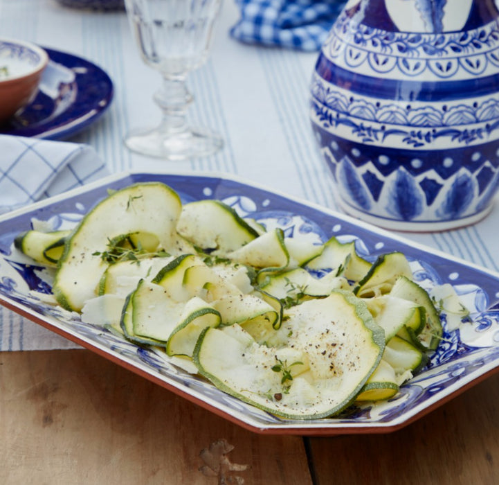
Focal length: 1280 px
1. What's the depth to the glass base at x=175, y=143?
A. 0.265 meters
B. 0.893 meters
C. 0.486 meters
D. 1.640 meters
B. 0.893 meters
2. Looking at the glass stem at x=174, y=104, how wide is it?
0.024 meters
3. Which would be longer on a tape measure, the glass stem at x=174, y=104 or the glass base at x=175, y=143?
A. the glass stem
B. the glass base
B. the glass base
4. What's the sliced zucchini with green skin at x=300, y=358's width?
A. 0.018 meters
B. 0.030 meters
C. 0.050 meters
C. 0.050 meters
